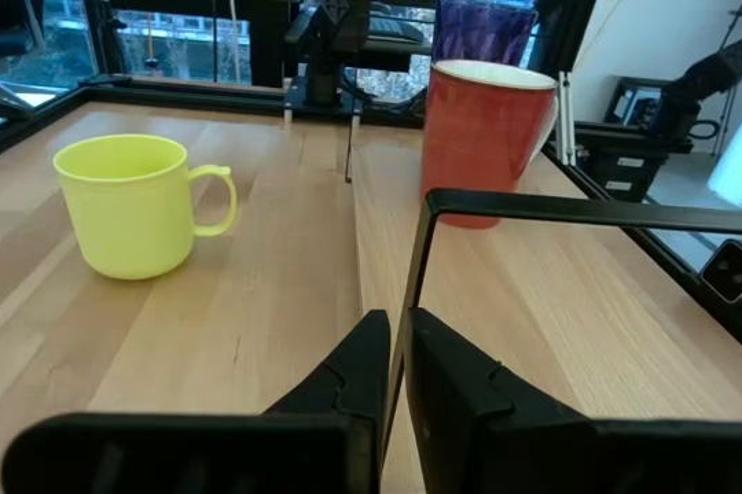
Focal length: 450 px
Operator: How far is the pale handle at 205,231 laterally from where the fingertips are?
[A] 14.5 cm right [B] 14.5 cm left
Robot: B
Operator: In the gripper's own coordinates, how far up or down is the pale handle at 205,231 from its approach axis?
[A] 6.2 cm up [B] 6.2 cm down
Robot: B
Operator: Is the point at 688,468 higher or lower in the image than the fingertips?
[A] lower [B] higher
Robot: A
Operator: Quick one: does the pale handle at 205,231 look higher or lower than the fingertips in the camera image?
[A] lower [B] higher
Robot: B
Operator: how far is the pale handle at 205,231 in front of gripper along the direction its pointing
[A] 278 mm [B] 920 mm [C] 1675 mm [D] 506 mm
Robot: A
